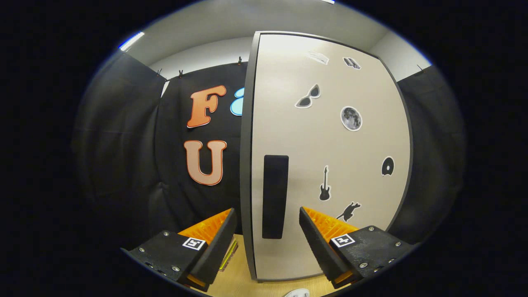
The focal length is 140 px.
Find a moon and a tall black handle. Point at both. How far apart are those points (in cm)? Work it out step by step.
Moon: at (350, 118), depth ≈ 18.1 cm
Tall black handle: at (275, 197), depth ≈ 17.0 cm
Difference in the image plane ≈ 18.0 cm
Depth difference = 18.1 - 17.0 = 1.1 cm
Straight-line distance = √(difference in the image plane² + depth difference²) = √(18.0² + 1.1²) = 18.0 cm
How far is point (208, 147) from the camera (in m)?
0.683
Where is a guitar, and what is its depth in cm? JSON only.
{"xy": [324, 187], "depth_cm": 18.3}
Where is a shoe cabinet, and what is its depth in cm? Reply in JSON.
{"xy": [330, 156], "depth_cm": 18.2}
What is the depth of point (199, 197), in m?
0.687
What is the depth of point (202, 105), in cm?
68.8
